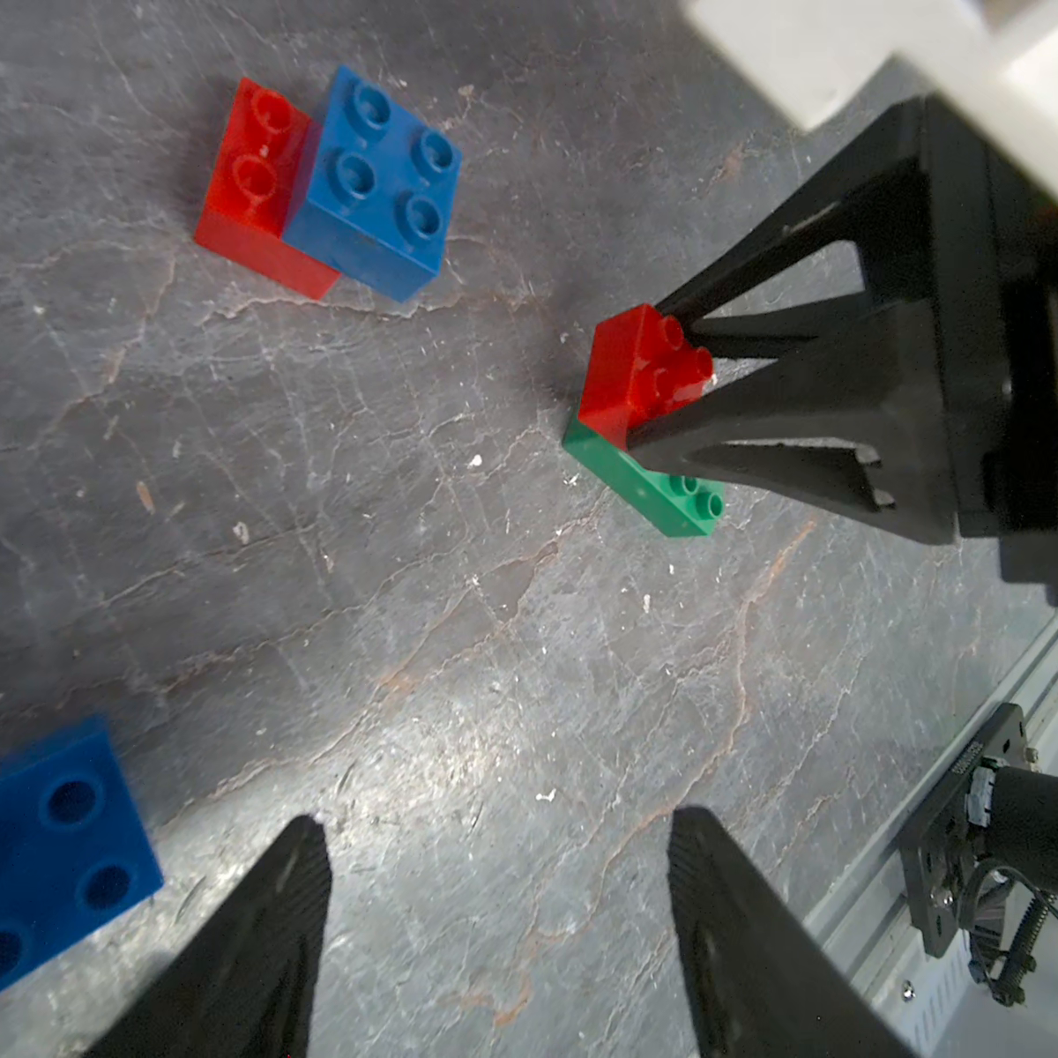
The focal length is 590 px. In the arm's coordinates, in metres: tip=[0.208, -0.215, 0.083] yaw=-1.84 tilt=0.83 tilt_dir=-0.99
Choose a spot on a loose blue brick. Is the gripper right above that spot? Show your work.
Loose blue brick: pixel (23, 861)
Where the gripper would land: (332, 753)
Gap right in the picture ≈ -0.062 m
Gap up in the picture ≈ -0.004 m
Picture right, in the arm's axes = (cos(yaw), sin(yaw)) = (cos(-1.84), sin(-1.84)) = (-0.266, -0.964)
Picture up, in the arm's axes = (-sin(yaw), cos(yaw)) = (0.964, -0.266)
Move = gap right × picture right + gap up × picture up = -0.062 × (-0.266, -0.964) + (-0.004) × (0.964, -0.266) = (0.013, 0.061) m
Goal = tip + move = (0.208, -0.215) + (0.013, 0.061) = (0.221, -0.154) m
Length of the move = √(0.013² + 0.061²) = 0.062 m
Lined up (within 0.02 m)? 0.062 ≥ 0.02, so no
